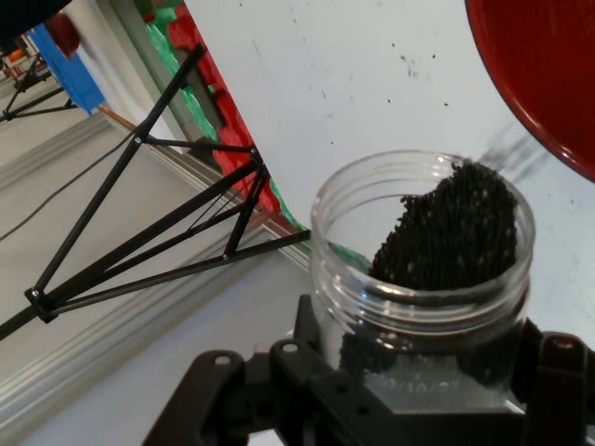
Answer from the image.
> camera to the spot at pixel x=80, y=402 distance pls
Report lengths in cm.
103.2 cm
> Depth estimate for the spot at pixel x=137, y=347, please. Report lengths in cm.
110.1 cm
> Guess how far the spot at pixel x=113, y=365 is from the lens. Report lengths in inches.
42.7 in
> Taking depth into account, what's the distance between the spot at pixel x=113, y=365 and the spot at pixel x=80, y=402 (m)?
0.086 m
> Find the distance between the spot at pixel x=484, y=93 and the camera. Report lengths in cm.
35.6 cm
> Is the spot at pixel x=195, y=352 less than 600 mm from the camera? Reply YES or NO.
NO
